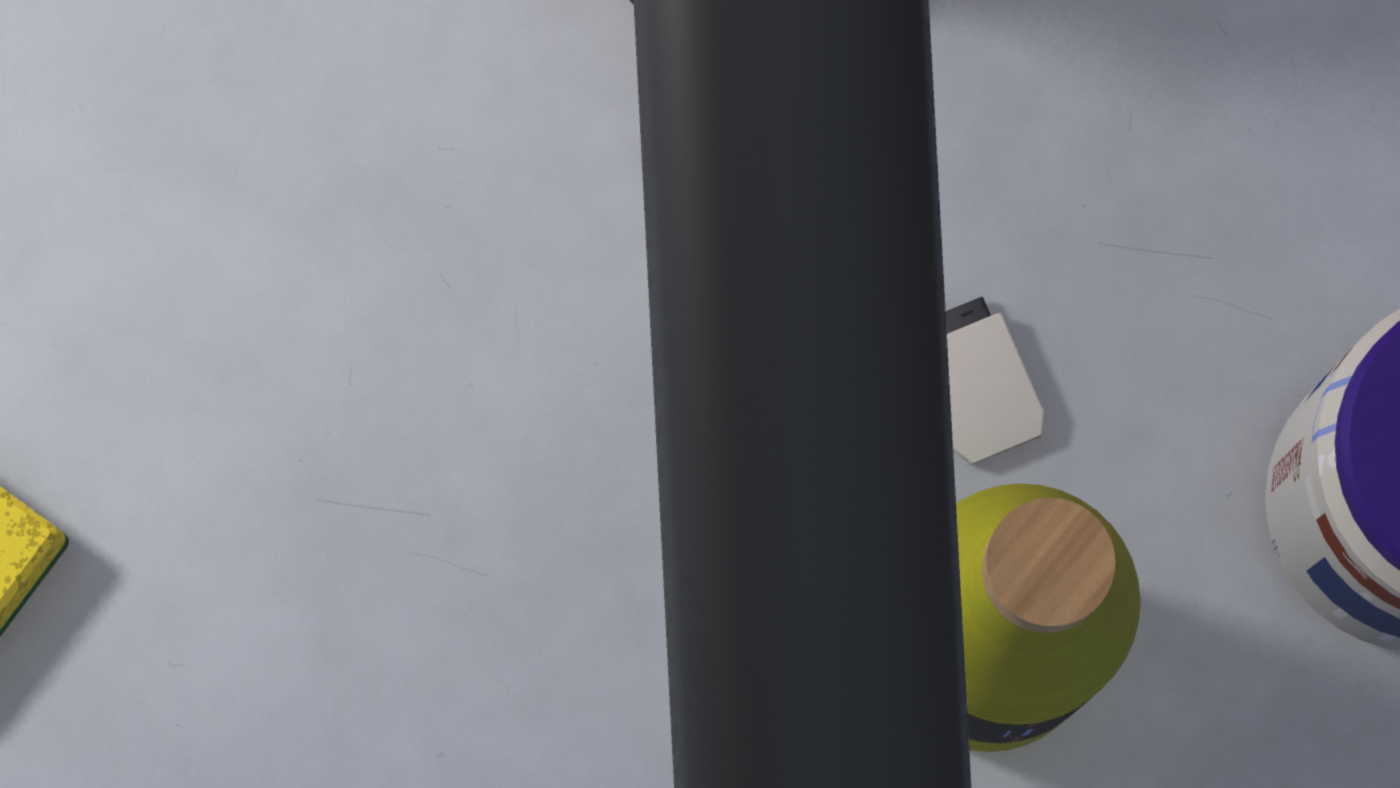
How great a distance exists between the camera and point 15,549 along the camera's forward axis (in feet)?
3.940

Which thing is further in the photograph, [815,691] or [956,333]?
[956,333]

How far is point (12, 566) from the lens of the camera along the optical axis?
3.938 ft

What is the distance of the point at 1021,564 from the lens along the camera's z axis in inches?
39.04

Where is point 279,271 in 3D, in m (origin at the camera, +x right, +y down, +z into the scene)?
(-0.122, -0.036, 1.237)

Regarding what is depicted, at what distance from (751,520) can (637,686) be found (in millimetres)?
616

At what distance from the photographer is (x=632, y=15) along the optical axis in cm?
124.7

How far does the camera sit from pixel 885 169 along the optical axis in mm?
611

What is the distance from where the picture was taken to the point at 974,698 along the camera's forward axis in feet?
3.529

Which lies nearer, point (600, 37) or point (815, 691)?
point (815, 691)

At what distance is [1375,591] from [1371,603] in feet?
0.063

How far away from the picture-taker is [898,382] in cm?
61.0

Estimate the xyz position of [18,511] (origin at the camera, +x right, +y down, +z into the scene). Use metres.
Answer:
(-0.192, 0.033, 1.202)

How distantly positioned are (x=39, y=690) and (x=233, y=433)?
92mm

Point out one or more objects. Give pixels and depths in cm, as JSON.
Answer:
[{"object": "plug", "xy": [988, 385], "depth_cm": 122.3}]

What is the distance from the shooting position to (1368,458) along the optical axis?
3.587ft

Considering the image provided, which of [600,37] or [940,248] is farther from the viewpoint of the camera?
[600,37]

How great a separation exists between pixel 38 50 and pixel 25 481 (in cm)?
12.7
